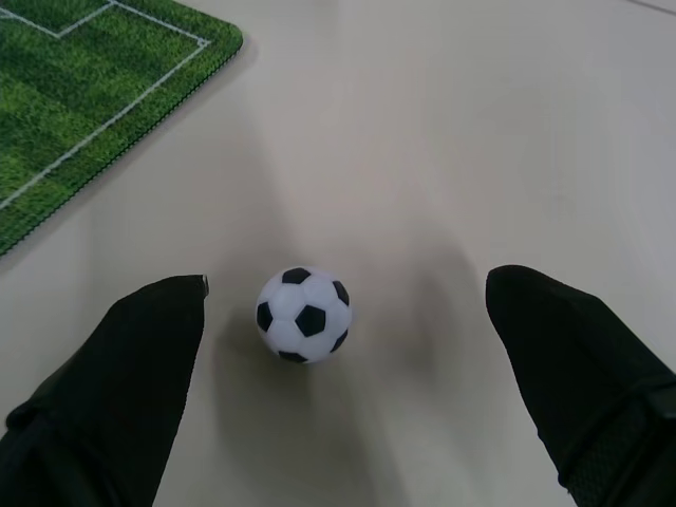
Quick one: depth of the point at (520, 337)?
86 millimetres
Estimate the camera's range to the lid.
I don't see any lid in this image.
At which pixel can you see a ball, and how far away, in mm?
(303, 313), 96 millimetres
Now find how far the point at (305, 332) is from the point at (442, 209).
67 millimetres
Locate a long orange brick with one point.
I can't spot any long orange brick.
